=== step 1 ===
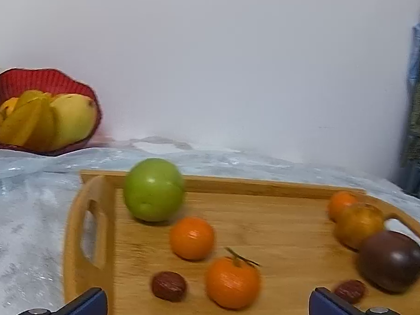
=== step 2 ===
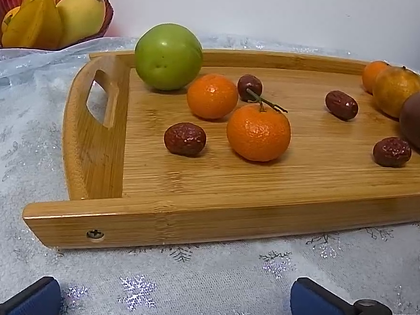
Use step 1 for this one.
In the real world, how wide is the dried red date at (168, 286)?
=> 2.6 centimeters
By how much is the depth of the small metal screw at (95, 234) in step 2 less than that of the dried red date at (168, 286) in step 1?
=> 7.1 centimeters
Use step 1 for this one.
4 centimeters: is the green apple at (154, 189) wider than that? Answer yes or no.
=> yes
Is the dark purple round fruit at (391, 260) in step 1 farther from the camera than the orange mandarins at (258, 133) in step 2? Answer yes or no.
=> yes
